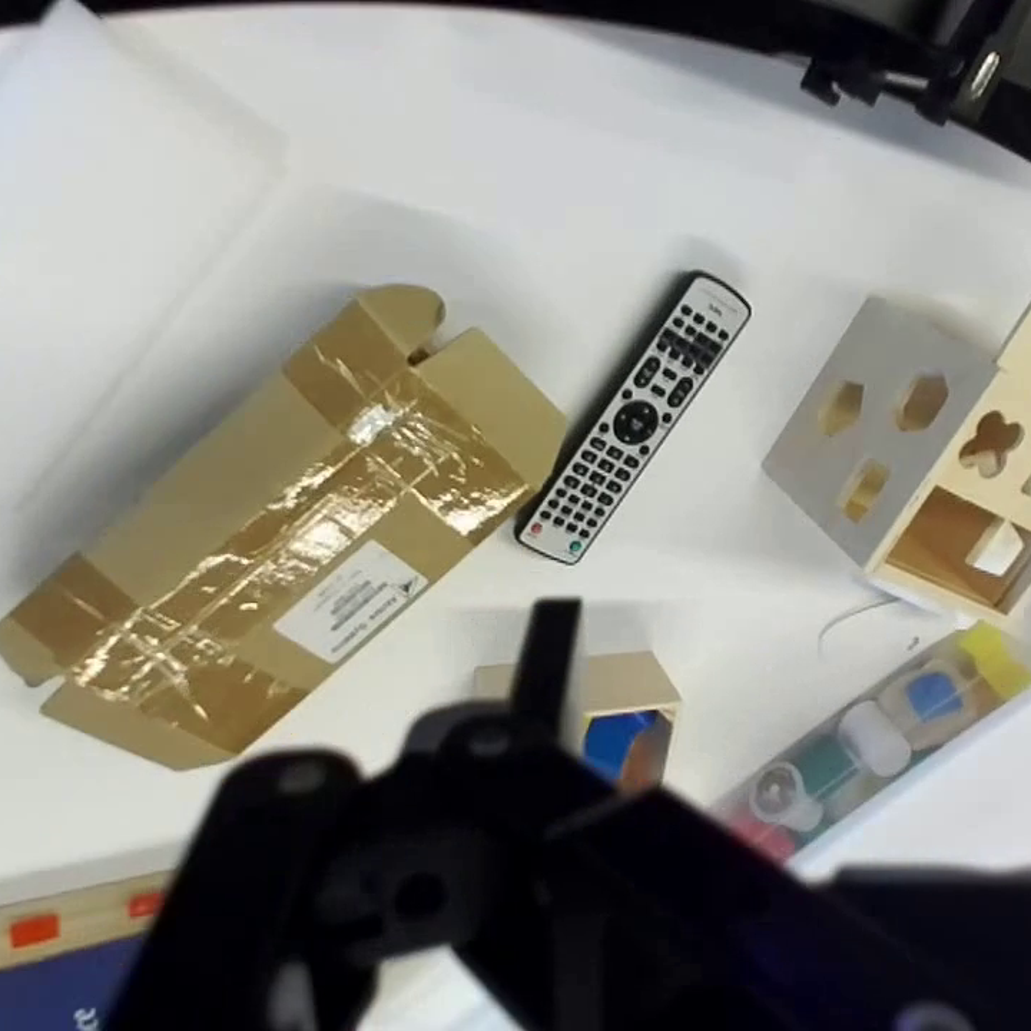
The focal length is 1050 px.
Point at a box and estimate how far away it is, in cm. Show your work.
Location: (380, 456)
Edges: (79, 728), (498, 348)
Span in pixels = sqrt((498 - 79)^2 + (728 - 348)^2) = 566 px
Real span ≈ 30.7 cm
Distance from the camera = focal length * real span / span in pixels = 1050 * 30.7 / 566 = 57.0 cm
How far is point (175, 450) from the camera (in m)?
0.58
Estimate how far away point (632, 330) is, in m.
0.65
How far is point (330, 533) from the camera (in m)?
0.58
